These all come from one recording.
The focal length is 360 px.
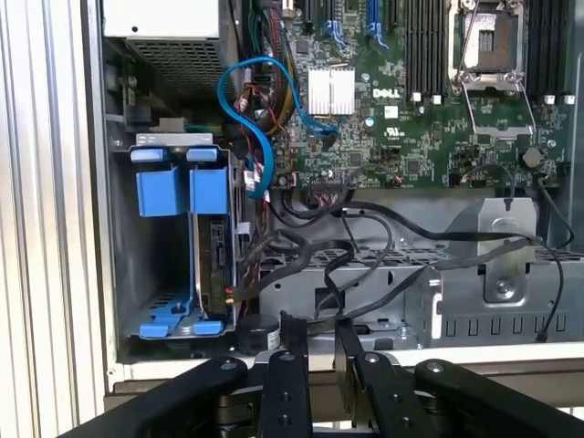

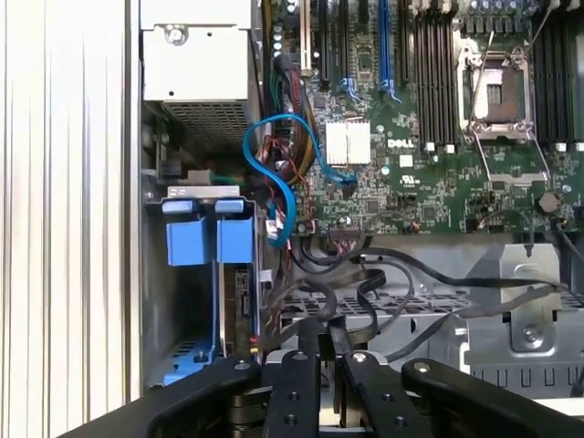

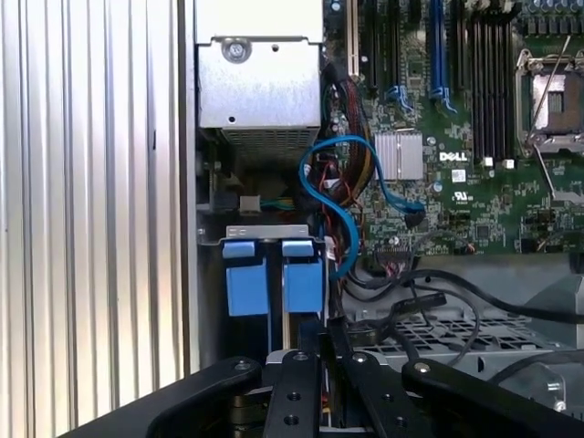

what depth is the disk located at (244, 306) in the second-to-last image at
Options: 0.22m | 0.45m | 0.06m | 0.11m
0.22m
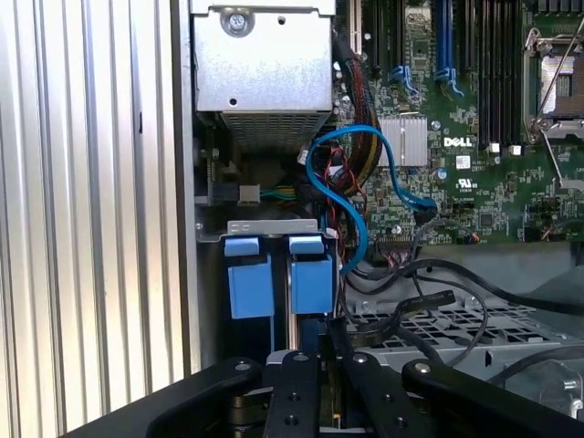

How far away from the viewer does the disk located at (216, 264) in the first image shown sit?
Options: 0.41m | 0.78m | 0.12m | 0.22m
0.22m
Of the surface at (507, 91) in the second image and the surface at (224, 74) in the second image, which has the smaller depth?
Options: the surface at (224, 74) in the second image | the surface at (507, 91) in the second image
the surface at (224, 74) in the second image
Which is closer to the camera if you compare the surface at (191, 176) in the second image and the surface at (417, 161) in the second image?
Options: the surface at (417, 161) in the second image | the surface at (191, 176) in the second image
the surface at (191, 176) in the second image
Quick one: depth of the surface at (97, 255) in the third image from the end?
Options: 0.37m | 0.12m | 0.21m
0.37m
